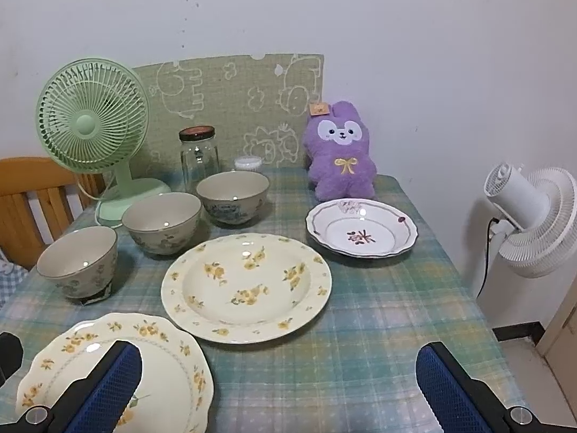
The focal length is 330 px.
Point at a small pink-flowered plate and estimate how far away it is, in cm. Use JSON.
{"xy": [348, 227], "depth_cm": 53.7}
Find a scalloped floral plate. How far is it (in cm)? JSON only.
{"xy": [247, 287], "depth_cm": 42.0}
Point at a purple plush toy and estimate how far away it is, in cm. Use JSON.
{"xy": [336, 139], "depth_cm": 60.7}
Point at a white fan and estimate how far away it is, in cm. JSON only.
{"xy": [547, 210], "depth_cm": 56.1}
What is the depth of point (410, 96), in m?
0.647
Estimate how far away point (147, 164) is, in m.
0.748
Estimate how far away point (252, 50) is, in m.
0.604
